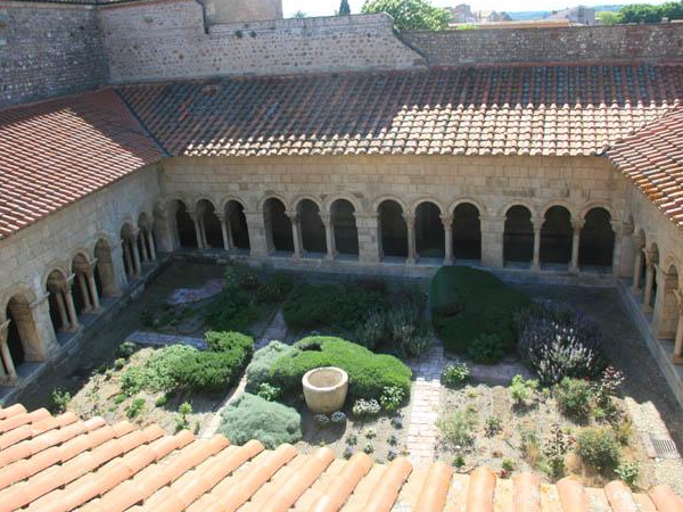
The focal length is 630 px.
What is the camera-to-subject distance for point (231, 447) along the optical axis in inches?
260

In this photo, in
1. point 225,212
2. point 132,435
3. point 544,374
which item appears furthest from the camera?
point 225,212

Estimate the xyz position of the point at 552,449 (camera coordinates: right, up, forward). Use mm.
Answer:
(3425, -3148, 10069)

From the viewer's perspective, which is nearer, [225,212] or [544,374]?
[544,374]

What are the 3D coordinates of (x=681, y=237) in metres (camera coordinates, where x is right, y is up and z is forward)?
(6.08, 0.34, 11.08)

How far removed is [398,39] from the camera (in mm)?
18137

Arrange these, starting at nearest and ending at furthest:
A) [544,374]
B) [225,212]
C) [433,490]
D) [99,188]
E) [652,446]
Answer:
[433,490] → [652,446] → [544,374] → [99,188] → [225,212]

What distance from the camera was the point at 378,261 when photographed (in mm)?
17684

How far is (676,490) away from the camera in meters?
9.10

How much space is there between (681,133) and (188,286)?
12908mm

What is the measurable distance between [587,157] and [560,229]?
16.2 ft

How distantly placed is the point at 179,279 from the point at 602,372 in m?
11.8

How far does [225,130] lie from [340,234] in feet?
18.6

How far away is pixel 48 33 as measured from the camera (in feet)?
60.8

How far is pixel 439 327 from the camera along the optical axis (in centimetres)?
1417

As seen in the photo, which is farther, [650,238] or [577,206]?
[577,206]

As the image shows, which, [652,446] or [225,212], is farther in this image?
[225,212]

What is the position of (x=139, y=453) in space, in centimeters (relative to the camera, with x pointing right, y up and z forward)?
(-203, -198, 632)

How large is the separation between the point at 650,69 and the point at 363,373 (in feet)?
36.8

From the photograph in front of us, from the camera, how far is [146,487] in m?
5.52

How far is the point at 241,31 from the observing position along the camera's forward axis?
19.6m

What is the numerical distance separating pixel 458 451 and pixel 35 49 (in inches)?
628

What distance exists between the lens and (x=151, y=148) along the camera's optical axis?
58.2ft
